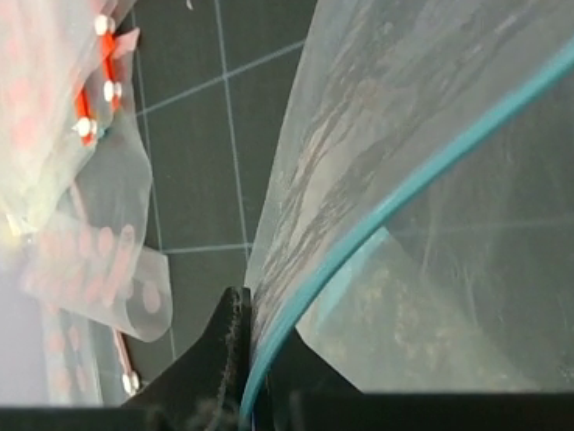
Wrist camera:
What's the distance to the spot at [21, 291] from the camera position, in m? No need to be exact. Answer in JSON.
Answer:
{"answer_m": 0.66}
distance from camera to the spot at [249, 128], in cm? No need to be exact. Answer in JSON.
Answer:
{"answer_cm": 38}
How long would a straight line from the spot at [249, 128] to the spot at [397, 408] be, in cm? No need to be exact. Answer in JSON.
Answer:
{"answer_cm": 35}
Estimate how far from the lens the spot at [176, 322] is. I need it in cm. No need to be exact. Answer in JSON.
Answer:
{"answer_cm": 46}
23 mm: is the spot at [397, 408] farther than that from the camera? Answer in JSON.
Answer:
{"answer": true}
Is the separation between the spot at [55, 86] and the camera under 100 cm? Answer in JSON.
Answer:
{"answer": true}
